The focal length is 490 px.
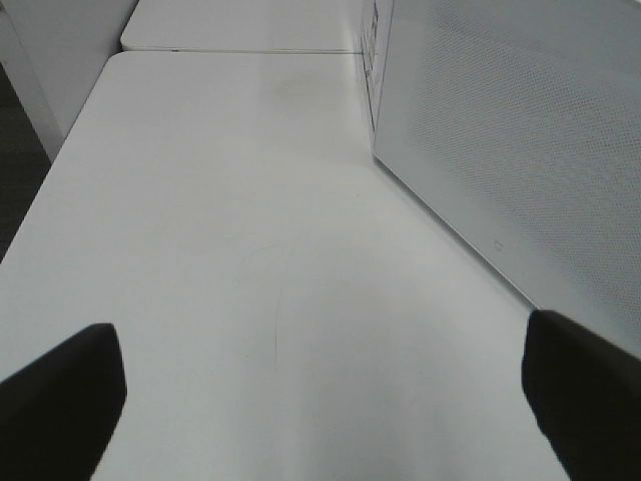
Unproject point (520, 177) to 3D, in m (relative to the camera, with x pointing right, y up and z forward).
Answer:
(0.151, 0.031, 0.373)

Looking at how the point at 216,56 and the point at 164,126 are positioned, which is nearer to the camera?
the point at 164,126

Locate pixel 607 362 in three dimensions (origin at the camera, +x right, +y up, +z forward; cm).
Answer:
(5.3, -2.6, 9.2)

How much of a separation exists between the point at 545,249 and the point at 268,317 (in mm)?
227

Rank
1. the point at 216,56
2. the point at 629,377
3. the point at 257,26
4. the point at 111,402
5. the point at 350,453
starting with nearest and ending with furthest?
1. the point at 629,377
2. the point at 111,402
3. the point at 350,453
4. the point at 216,56
5. the point at 257,26

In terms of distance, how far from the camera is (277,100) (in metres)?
0.629

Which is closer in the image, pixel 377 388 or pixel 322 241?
pixel 377 388

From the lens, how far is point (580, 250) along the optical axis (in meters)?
0.350

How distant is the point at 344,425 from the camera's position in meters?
0.358

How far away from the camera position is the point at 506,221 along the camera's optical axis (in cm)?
40.6

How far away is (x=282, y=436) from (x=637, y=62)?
0.319 metres

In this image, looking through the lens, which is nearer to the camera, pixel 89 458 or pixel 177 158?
pixel 89 458

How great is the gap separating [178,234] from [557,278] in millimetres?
333

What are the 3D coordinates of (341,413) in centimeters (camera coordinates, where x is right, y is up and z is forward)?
(1.6, -14.3, 36.4)

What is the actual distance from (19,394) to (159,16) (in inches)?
31.09

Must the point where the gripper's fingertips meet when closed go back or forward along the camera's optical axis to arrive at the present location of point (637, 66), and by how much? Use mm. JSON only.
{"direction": "forward", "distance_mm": 146}

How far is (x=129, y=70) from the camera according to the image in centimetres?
67.0

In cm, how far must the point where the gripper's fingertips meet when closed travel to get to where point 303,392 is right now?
27.2

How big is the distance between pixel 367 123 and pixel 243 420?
37.3 cm

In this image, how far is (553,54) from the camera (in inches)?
12.17

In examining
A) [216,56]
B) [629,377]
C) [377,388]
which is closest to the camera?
[629,377]

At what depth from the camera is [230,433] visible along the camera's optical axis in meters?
0.353

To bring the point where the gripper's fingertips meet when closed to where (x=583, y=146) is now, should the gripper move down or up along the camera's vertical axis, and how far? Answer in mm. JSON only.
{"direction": "up", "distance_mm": 77}

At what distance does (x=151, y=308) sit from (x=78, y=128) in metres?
0.280

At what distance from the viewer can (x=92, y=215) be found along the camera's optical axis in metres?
0.492

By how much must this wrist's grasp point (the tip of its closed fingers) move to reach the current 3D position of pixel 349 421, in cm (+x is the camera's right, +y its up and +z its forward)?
(2.2, -11.5, 23.9)

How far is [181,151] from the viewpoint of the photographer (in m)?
0.560
